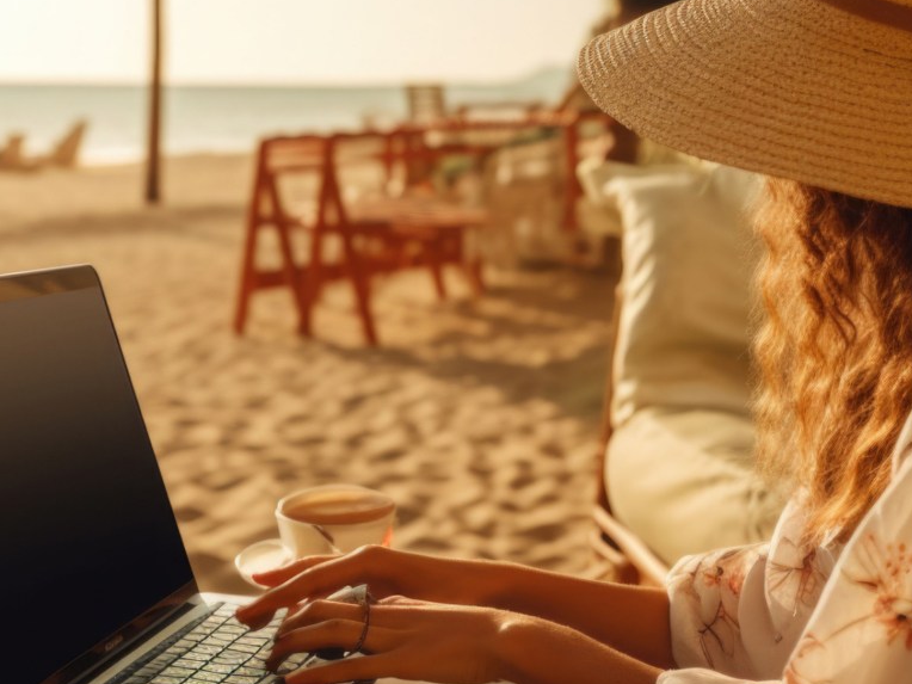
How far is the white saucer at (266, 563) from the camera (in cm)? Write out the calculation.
Endpoints: (241, 578), (281, 540)
True size ≈ 6.2 cm
Size in pixels = √((281 - 241)² + (578 - 540)²) = 55 px
Focal length ≈ 1210 px
Depth = focal length · true size / size in pixels = 1210 · 6.2 / 55 = 136.4 cm
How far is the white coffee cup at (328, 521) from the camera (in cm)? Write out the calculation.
Endpoints: (277, 525), (395, 512)
True size ≈ 13.6 cm
Size in pixels = √((395 - 277)² + (525 - 512)²) = 119 px
Depth = focal length · true size / size in pixels = 1210 · 13.6 / 119 = 138.3 cm
